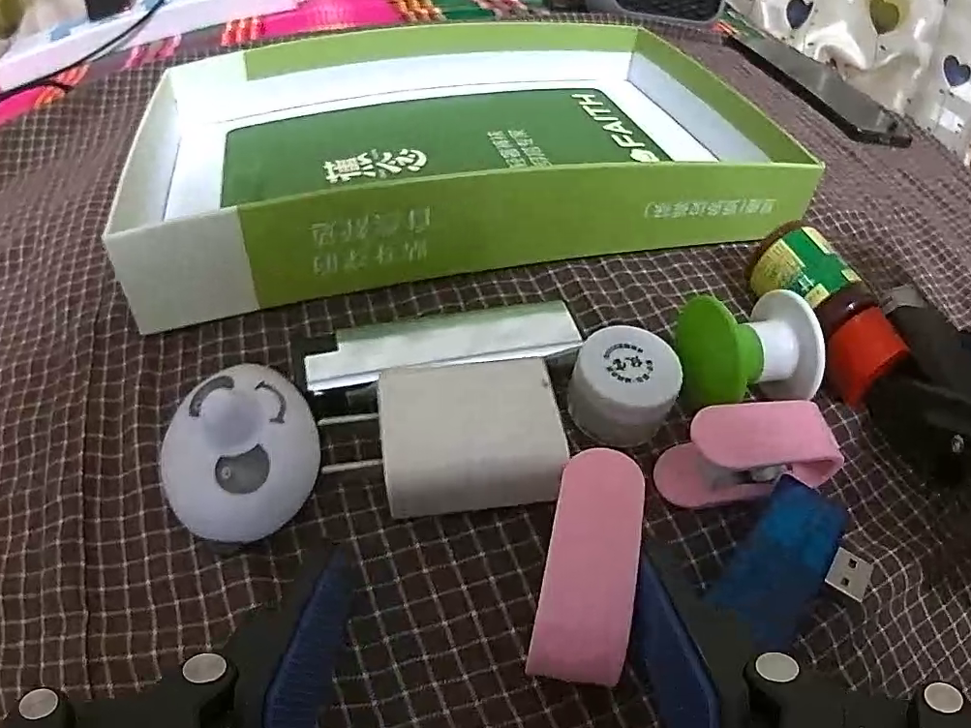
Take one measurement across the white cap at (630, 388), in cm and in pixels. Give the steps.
True size ≈ 2.6 cm
Opposite edges: (573, 369), (675, 403)
Size in the image = √((675 − 573)² + (403 − 369)²) = 108 px
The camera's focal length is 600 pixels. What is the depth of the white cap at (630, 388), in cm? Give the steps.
Depth = focal length × true size ÷ size in the image = 600 × 2.6 ÷ 108 = 14.4 cm
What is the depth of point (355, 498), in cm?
13.3
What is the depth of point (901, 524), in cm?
13.6
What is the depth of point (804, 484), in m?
0.127
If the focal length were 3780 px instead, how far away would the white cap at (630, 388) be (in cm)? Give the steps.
Depth = focal length × true size ÷ size in the image = 3780 × 2.6 ÷ 108 = 91.0 cm
